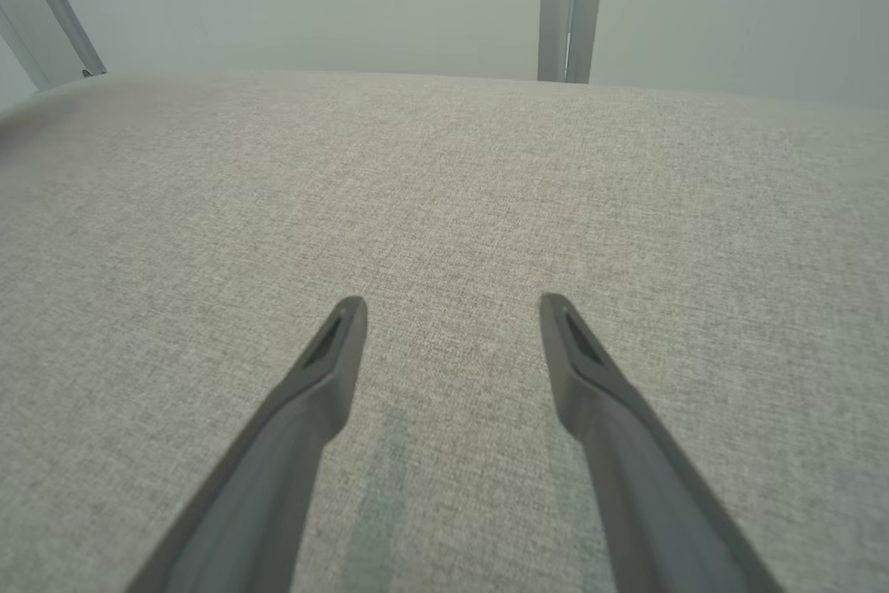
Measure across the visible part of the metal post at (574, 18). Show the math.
True span: about 7.1 cm
Edge pixels: (539, 17), (595, 20)
Span in pixels = sqrt((595 - 539)^2 + (20 - 17)^2) = 56 px
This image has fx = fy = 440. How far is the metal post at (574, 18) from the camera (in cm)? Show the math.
Distance = focal length * true span / span in pixels = 440 * 7.1 / 56 = 55.8 cm
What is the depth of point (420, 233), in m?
0.189
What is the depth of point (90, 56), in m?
0.934
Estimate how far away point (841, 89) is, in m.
0.486
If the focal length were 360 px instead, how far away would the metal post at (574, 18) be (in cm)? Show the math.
Distance = focal length * true span / span in pixels = 360 * 7.1 / 56 = 45.6 cm
